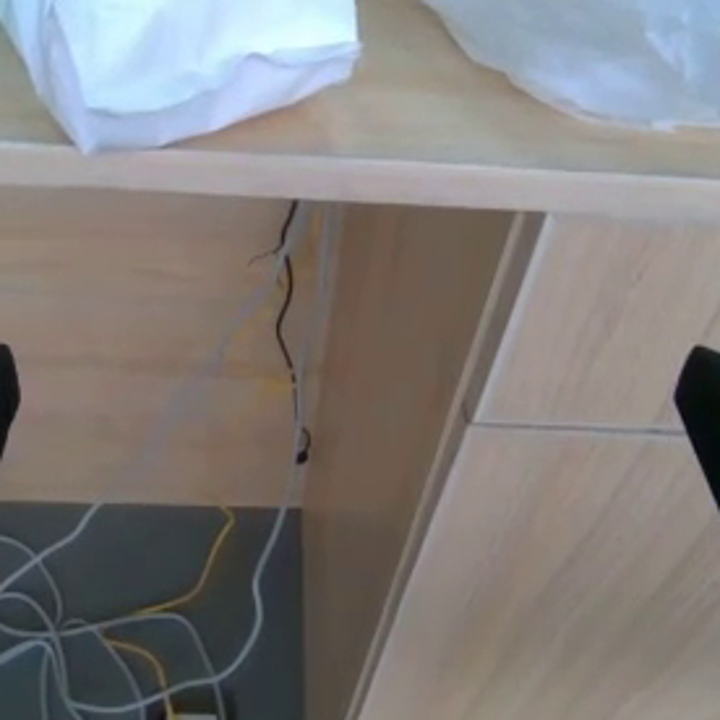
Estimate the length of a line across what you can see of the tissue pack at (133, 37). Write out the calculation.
Real size ≈ 12.2 cm
Edges: (9, 37), (358, 37)
Size in the image = 358 - 9 = 349 px
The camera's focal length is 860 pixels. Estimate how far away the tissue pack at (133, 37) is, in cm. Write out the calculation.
Distance from the camera = focal length × real size / size in the image = 860 × 12.2 / 349 = 30.1 cm
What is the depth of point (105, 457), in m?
1.233
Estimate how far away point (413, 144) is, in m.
0.315
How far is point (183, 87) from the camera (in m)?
0.292
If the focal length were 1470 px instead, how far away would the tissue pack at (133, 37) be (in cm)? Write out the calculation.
Distance from the camera = focal length × real size / size in the image = 1470 × 12.2 / 349 = 51.4 cm
